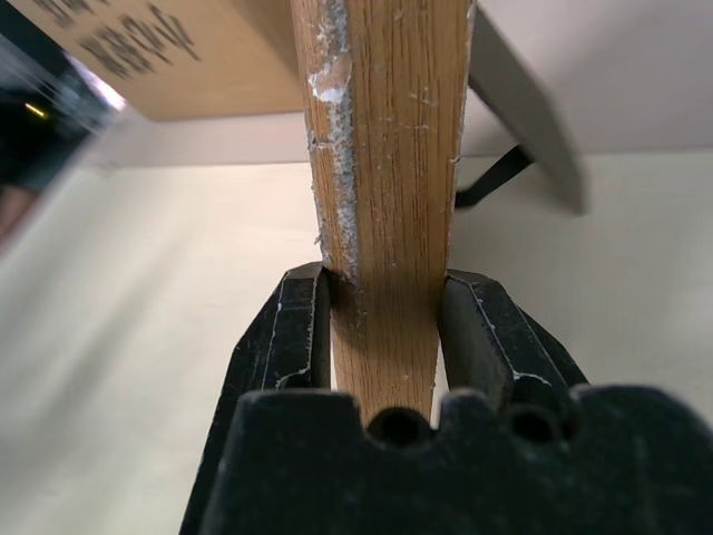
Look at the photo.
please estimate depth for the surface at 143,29 32.8 cm
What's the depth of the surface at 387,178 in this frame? 8.2 cm
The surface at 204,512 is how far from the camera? 5.3 cm
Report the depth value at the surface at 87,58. 42.1 cm
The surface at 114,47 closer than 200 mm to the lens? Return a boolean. false
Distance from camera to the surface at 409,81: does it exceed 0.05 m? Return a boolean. true
